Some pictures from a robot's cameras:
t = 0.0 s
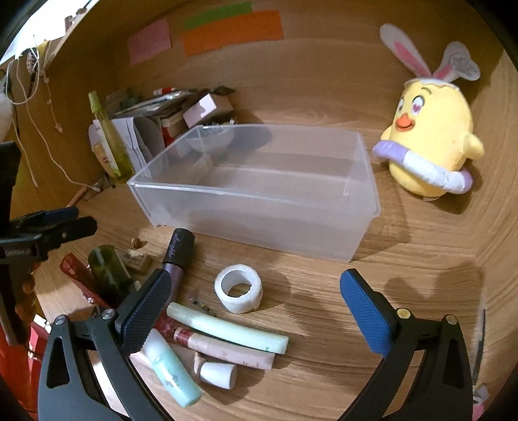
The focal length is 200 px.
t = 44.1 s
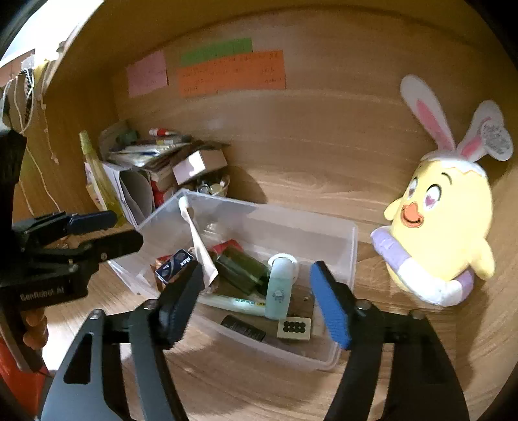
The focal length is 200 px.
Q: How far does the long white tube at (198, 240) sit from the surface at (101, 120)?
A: About 46.7cm.
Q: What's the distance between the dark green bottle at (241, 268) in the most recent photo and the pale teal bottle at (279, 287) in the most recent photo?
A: About 4.6cm.
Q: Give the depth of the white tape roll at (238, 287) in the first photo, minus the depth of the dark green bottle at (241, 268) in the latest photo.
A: -3.3cm.
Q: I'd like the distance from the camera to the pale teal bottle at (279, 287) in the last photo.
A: About 19.5cm.
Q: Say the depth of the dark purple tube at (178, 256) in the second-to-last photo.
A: About 18.7cm.
